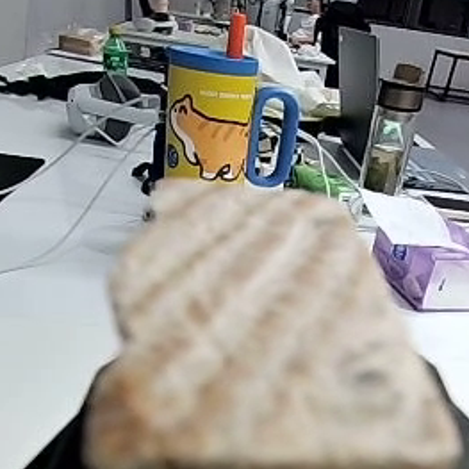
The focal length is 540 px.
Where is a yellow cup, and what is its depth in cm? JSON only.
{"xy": [218, 104], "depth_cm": 47.6}
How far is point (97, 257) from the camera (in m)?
0.55
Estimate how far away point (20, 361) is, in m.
0.39
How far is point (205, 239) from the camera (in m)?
0.07
